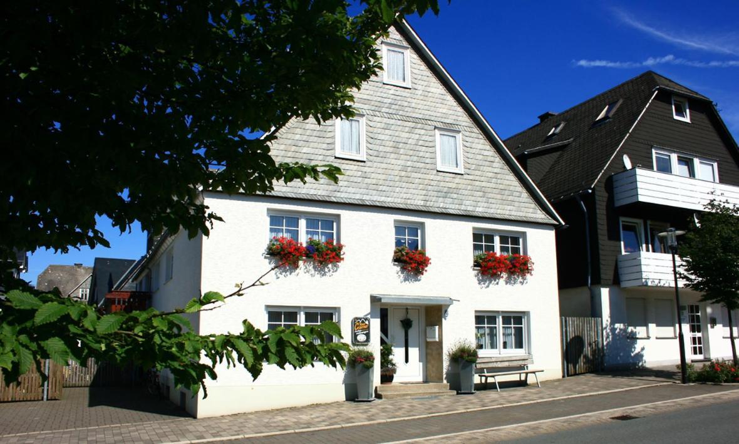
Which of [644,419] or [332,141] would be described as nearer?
[644,419]

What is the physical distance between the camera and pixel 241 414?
13664 mm

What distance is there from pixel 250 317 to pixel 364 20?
1014 cm

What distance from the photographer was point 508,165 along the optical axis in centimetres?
1894

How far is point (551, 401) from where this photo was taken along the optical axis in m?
14.9

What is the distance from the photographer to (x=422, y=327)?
17203 millimetres

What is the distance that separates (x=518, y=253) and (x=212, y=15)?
15868 millimetres

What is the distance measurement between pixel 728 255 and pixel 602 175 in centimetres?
481

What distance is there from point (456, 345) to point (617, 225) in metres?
8.16

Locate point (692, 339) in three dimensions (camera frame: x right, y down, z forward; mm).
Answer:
(11600, 4230, 22812)

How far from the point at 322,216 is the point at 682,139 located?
50.1ft

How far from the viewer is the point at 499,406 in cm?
1439

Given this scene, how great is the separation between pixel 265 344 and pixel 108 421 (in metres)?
12.0

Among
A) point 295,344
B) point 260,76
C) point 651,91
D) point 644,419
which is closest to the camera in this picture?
point 295,344

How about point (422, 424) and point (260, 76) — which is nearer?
point (260, 76)

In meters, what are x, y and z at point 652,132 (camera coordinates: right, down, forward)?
(10.23, -3.24, 22.97)

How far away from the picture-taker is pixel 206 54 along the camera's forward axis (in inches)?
163

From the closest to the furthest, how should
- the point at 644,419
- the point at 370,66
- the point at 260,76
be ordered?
1. the point at 260,76
2. the point at 370,66
3. the point at 644,419

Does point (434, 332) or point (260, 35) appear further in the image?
point (434, 332)

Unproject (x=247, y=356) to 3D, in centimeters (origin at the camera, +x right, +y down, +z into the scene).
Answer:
(-56, 62, 292)

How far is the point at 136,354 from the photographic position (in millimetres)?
2895

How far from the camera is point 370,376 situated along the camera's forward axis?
14.9 meters

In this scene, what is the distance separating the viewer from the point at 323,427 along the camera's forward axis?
12.2m
